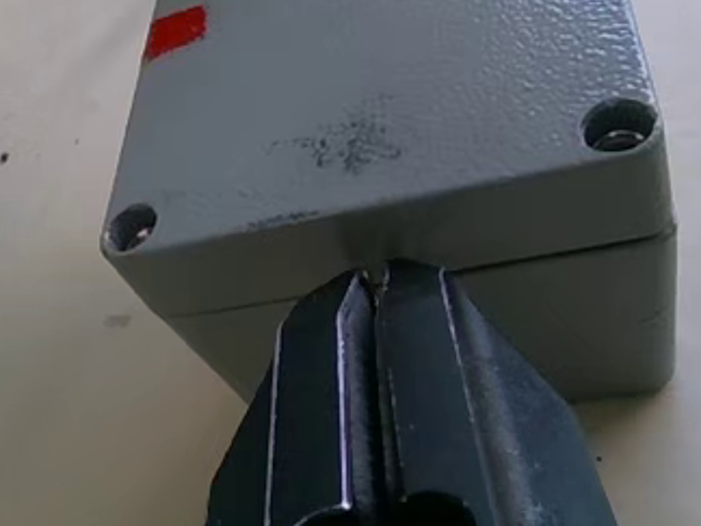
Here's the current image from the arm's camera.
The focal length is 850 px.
### Of the two, pixel column 650, row 494 and the lid near column 379, row 66, which one is farther back?
a: pixel column 650, row 494
b: the lid near column 379, row 66
a

### Which lies at the greater depth: pixel column 650, row 516 or pixel column 425, row 237?
a: pixel column 425, row 237
b: pixel column 650, row 516
b

### Pick the nearer of pixel column 299, row 364 and pixel column 665, row 444.
a: pixel column 299, row 364
b: pixel column 665, row 444
a

### Distance of pixel column 650, row 494 relative to the lid near column 379, row 66?
a: 125 millimeters
b: 48 millimeters
c: 77 millimeters
d: 203 millimeters
c

### Give me the depth of pixel column 228, row 373.
a: 267 millimeters
b: 533 millimeters
c: 133 millimeters
c

### Tell me how far into the scene pixel column 150, row 174 sits, measured from the camera.
a: 113 millimeters
b: 77 millimeters
a

